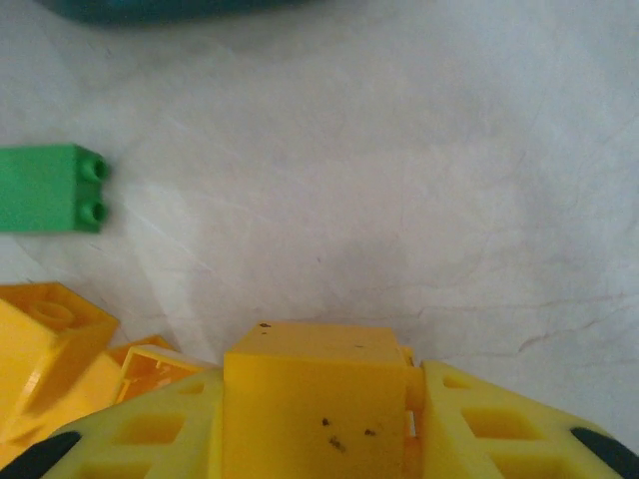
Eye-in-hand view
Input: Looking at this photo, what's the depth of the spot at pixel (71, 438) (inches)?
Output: About 2.4 inches.
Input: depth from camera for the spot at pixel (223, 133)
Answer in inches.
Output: About 5.8 inches.
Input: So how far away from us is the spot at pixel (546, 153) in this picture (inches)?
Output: About 5.3 inches.
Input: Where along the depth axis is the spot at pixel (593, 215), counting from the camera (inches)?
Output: About 5.2 inches.
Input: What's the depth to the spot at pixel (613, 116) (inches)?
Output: About 5.2 inches.
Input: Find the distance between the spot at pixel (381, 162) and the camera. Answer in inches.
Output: About 5.5 inches.
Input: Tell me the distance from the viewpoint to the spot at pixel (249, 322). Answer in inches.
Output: About 5.6 inches.
